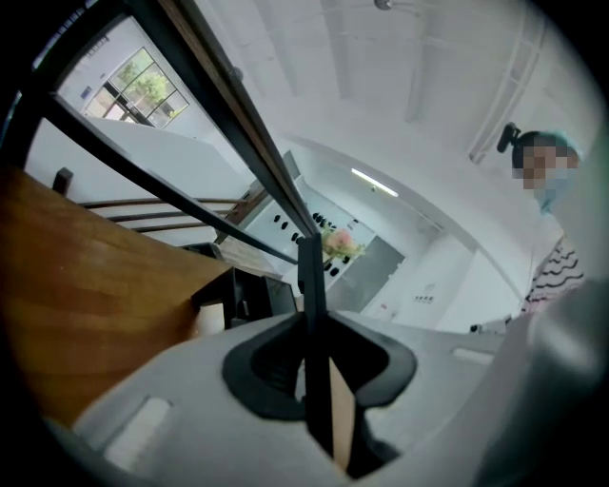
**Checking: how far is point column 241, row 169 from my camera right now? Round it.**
9 feet

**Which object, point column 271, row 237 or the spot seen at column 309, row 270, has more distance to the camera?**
point column 271, row 237

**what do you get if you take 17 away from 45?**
45 minus 17 is 28.

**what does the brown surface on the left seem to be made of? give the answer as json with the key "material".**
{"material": "wood"}

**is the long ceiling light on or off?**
the long ceiling light looks to be on.

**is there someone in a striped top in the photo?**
yes, there's a person in a striped top on the right side.

